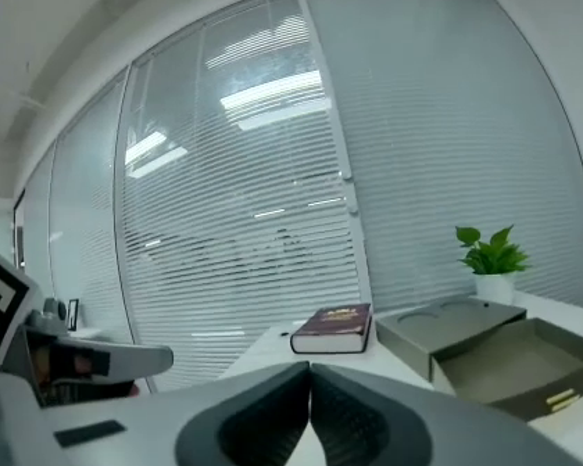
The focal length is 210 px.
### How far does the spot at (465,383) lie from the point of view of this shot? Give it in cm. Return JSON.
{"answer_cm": 16.7}

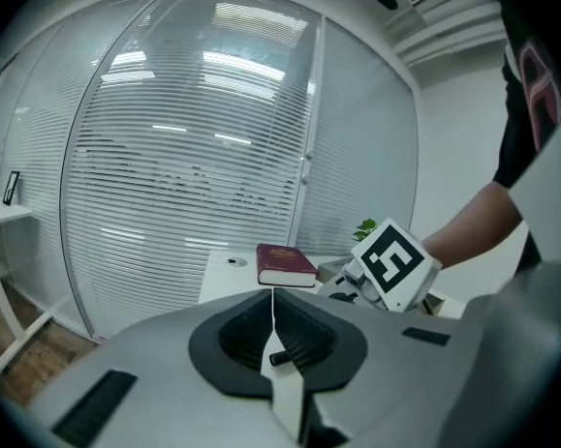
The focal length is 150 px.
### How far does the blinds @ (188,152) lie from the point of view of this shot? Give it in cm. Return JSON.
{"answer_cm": 41.9}

